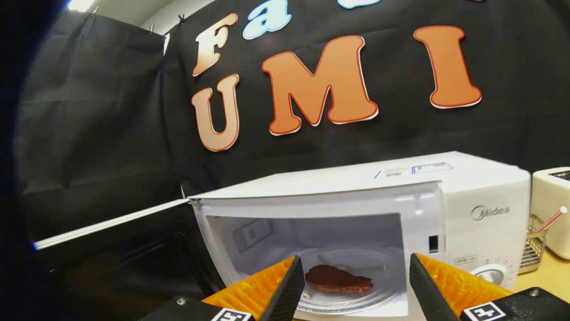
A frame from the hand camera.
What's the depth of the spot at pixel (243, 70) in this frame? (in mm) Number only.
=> 811
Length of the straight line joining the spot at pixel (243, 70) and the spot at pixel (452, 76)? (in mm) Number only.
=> 715
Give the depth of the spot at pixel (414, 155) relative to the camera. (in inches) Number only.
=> 21.8
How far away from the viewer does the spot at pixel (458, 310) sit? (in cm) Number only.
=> 5.8
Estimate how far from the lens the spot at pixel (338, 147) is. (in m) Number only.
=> 0.659
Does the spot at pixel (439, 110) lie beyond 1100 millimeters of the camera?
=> no
